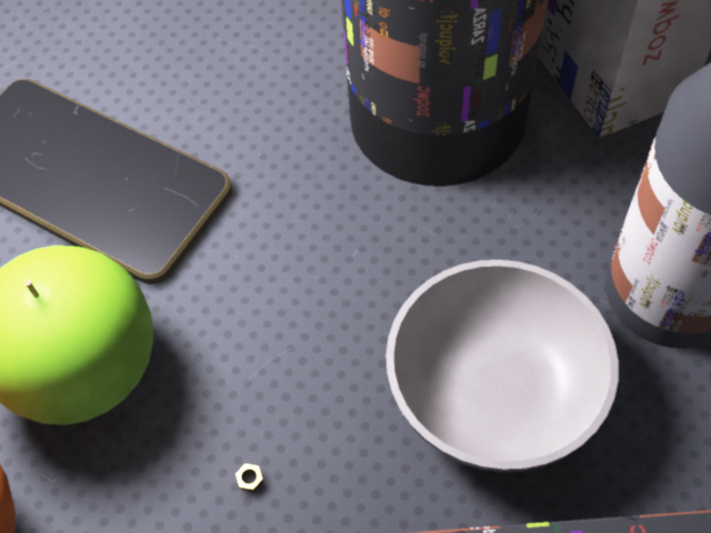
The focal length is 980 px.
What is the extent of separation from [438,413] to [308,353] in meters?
0.064

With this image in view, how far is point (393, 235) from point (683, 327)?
0.133 m

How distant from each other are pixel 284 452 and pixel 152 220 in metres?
0.130

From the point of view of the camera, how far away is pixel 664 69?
1.491ft

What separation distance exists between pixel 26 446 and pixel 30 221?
0.115m

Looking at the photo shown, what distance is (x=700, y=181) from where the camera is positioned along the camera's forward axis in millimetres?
331

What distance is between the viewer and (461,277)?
416 mm

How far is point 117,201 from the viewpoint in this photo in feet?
1.526

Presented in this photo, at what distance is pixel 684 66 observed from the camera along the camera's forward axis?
0.460 m

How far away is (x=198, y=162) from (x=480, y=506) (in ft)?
0.690

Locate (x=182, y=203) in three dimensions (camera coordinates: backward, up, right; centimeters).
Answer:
(-46.3, 3.0, -8.2)

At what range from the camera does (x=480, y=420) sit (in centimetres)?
40.7

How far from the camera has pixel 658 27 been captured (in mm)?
424

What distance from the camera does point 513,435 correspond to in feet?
1.322

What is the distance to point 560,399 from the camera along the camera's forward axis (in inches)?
16.08

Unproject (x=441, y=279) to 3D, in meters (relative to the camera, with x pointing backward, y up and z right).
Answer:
(-0.412, -0.005, 0.036)

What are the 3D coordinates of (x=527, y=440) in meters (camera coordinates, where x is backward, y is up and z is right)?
(-0.400, -0.071, 0.070)

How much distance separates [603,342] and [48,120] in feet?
0.961
